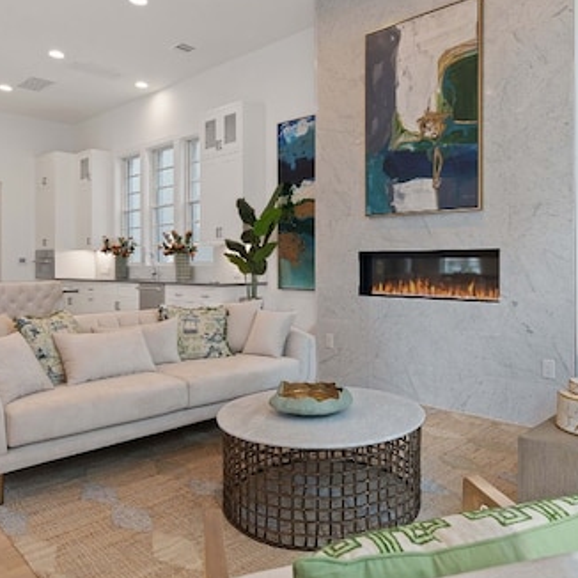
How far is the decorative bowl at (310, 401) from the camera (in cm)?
241.9
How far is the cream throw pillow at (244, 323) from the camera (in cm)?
386.3
